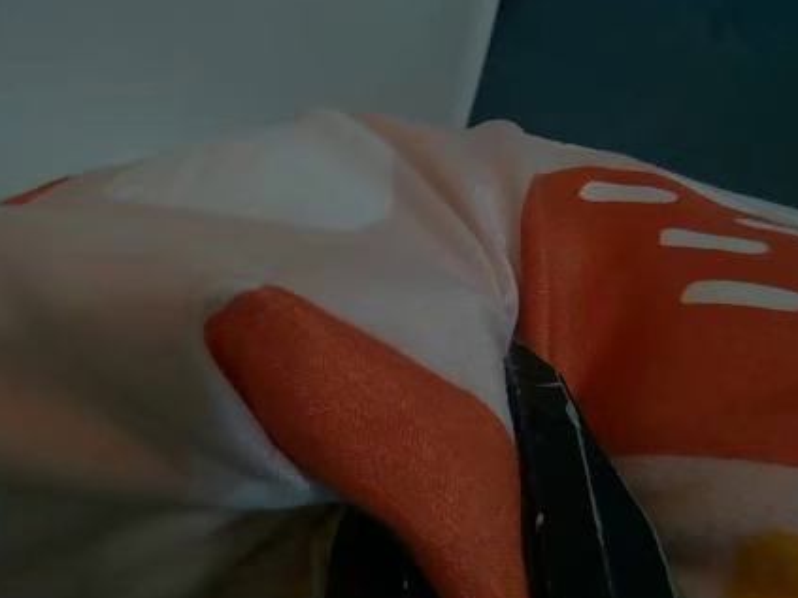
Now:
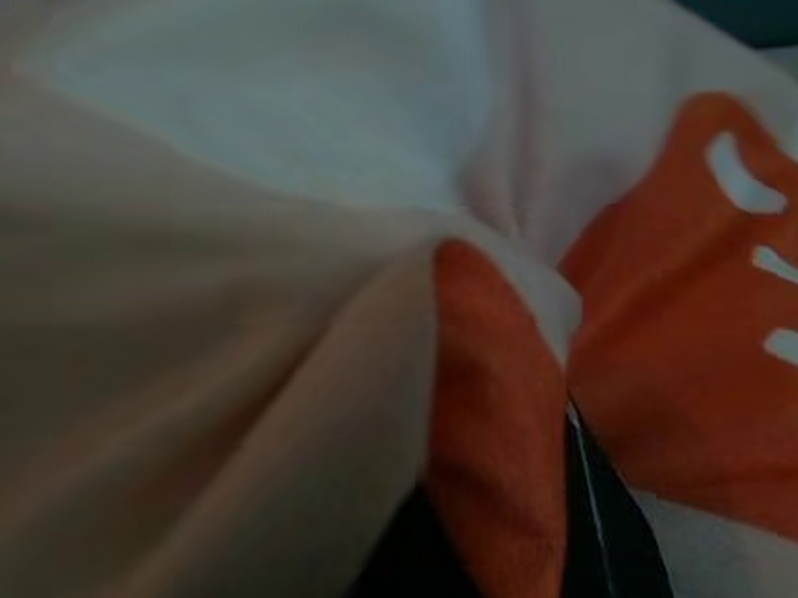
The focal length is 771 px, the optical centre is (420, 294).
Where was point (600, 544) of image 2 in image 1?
on the gripper
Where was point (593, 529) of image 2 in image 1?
on the gripper
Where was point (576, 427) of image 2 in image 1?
on the gripper
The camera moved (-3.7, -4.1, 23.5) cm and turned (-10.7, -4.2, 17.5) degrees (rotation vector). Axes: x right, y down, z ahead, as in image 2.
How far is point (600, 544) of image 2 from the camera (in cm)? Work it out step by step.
Same point in image 1: it moves with the camera, so can't triangulate
Estimated depth ≈ 6.9 cm
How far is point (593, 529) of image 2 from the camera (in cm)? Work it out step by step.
Same point in image 1: it moves with the camera, so can't triangulate
Estimated depth ≈ 7.0 cm
